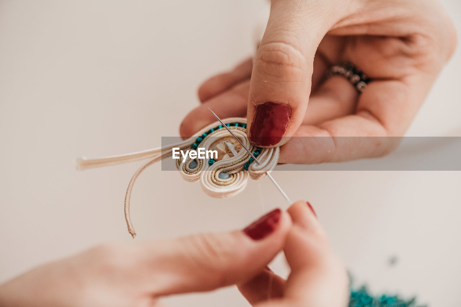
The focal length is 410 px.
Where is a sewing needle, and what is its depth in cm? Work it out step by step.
Position in the image: (254, 157)
Opposite edges: (209, 108), (291, 203)
Span in the image = sqrt((291 - 209)^2 + (203 - 108)^2) = 125 px
Real span: about 3.7 cm
Depth = focal length * real span / span in the image = 410 * 3.7 / 125 = 12.1 cm
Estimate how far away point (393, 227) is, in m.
0.168
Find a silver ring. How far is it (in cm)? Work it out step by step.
Position in the image: (350, 75)
Opposite edges: (331, 66), (368, 83)
Span in the image = sqrt((368 - 331)^2 + (83 - 66)^2) = 41 px
Real span: about 1.7 cm
Depth = focal length * real span / span in the image = 410 * 1.7 / 41 = 17.0 cm
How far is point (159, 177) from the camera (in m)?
0.174
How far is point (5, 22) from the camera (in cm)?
19.1
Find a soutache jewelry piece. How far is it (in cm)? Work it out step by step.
Position in the image: (202, 170)
Opposite edges: (79, 170), (278, 153)
Span in the image = sqrt((278 - 79)^2 + (170 - 153)^2) = 200 px
Real span: about 6.0 cm
Depth = focal length * real span / span in the image = 410 * 6.0 / 200 = 12.3 cm
